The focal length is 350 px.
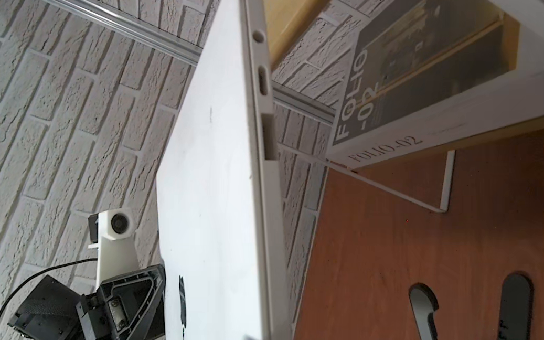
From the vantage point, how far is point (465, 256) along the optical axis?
1.480 feet

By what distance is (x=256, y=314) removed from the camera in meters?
0.09

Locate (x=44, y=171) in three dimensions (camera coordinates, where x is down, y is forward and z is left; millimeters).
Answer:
(3, 726, 463)

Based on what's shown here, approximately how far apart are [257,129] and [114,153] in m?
0.77

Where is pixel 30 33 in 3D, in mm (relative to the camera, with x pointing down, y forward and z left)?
(-271, 757, 513)

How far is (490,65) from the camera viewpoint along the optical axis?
23.3 cm

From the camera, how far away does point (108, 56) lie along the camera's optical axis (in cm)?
81.0

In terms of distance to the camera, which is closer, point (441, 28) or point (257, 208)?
point (257, 208)

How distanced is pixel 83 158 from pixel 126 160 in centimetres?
8.4

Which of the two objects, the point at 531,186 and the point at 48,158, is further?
the point at 48,158

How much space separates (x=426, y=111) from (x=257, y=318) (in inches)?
9.63

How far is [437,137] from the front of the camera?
0.981 ft

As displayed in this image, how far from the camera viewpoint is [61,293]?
0.40 meters

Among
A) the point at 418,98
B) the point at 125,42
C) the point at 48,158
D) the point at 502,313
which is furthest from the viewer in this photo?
the point at 125,42

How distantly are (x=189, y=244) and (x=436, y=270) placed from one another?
0.43m

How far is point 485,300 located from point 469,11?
305 mm

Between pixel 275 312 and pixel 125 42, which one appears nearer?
pixel 275 312

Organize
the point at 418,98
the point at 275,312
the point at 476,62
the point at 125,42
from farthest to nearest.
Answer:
1. the point at 125,42
2. the point at 418,98
3. the point at 476,62
4. the point at 275,312

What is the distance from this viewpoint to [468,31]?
0.862 feet

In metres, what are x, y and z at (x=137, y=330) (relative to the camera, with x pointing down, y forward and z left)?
(0.144, 0.340, 0.129)

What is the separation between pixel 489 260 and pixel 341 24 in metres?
0.43

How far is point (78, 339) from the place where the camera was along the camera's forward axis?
407 millimetres

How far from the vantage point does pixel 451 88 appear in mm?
262
